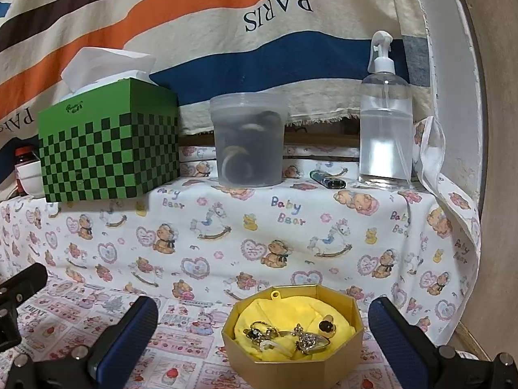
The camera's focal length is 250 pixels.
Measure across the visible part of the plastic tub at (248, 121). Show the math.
Actual size ≈ 7.8 cm
Opposite edges: (214, 141), (283, 139)
Size in pixels = √((283 − 214)² + (141 − 139)²) = 69 px
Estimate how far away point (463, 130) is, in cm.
24.3
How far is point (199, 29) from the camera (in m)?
0.260
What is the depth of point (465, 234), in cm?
24.2
